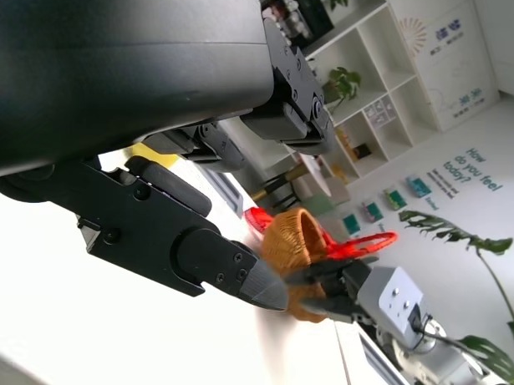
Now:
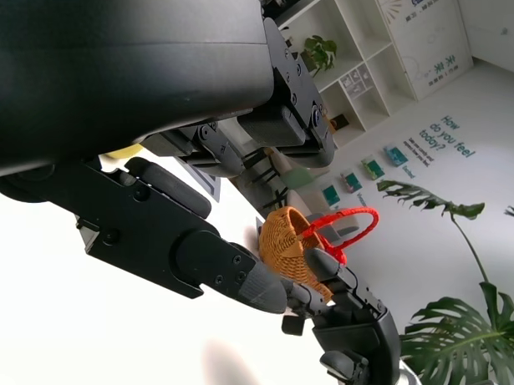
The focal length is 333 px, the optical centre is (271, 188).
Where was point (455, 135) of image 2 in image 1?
[480, 168]
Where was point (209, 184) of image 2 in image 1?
[232, 200]
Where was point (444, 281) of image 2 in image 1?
[469, 320]
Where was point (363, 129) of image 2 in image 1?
[386, 158]
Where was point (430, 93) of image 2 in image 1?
[454, 125]
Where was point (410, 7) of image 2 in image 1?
[435, 41]
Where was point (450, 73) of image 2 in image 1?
[476, 105]
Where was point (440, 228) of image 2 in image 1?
[464, 263]
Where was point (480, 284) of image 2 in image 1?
[509, 323]
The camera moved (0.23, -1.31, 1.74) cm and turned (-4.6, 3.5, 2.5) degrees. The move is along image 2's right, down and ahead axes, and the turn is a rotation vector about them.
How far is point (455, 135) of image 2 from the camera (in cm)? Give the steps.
Match in image 1: (480, 168)
Lens distortion: small
Corrected for the turn = (480, 168) rotated by (4.6, -3.5, -2.5) degrees = (453, 134)
Parallax in x = 453 − 455 = -2 px, too small to triangulate
Depth by eye ≈ 320.2 cm
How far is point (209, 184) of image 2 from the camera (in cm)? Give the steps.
Match in image 1: (232, 200)
Lens distortion: small
Corrected for the turn = (232, 200) rotated by (4.6, -3.5, -2.5) degrees = (211, 175)
Parallax in y = 175 − 184 = -9 px, too small to triangulate
Depth by eye ≈ 60.0 cm
